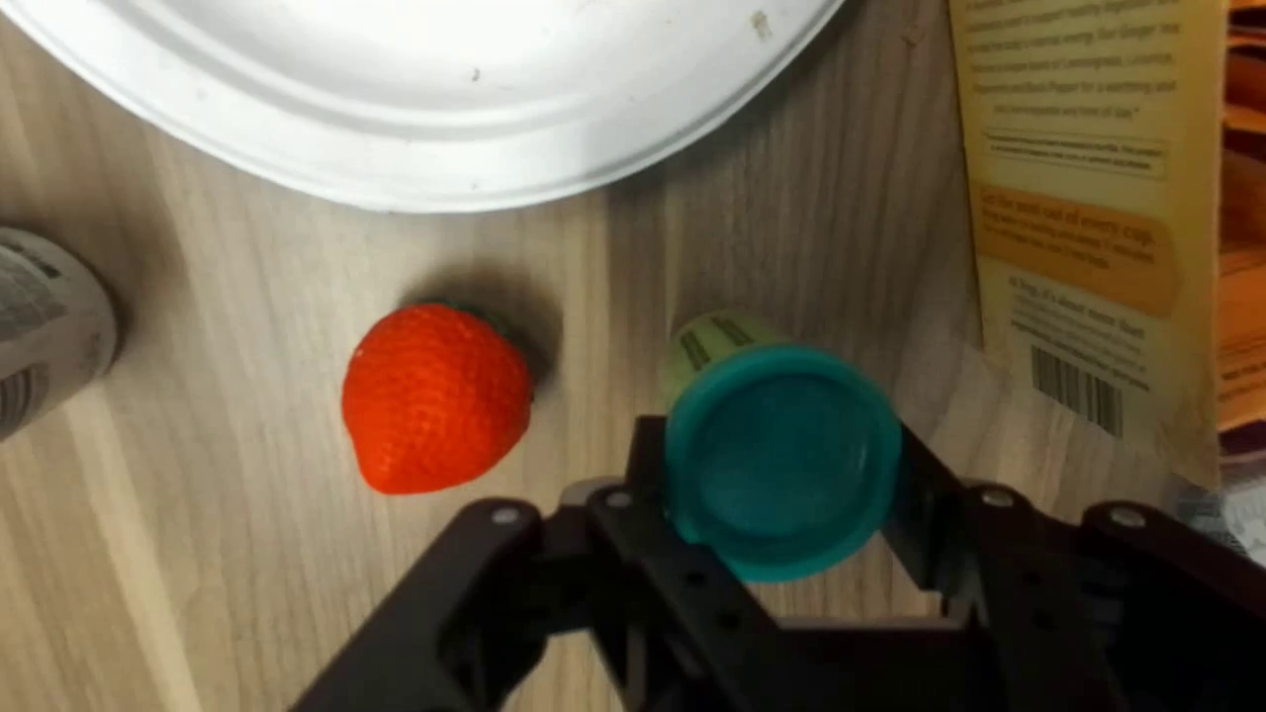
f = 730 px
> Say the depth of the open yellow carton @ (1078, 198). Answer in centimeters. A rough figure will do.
About 15 centimeters.
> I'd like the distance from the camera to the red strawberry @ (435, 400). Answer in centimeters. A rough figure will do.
About 16 centimeters.
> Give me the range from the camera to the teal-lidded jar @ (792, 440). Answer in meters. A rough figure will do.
About 0.15 meters.
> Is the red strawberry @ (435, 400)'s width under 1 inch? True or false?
False.
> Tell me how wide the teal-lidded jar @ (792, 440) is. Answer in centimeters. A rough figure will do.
About 5 centimeters.
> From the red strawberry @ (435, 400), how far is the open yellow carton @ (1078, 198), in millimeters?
About 142 millimeters.
